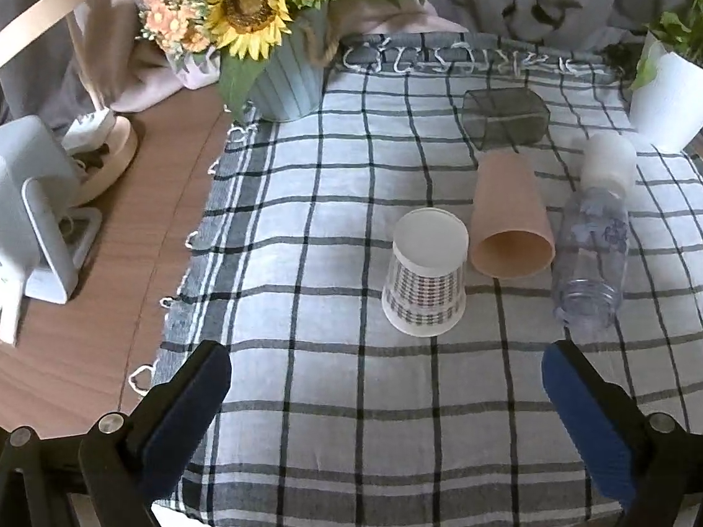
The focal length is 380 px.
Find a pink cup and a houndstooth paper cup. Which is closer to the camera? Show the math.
Pink cup: pixel (512, 243), depth ≈ 33.5 cm
Houndstooth paper cup: pixel (423, 300), depth ≈ 27.2 cm
Depths: 27.2 < 33.5
Closer to the camera: houndstooth paper cup
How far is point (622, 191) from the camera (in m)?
0.35
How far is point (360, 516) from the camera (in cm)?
22.5
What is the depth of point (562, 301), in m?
0.29
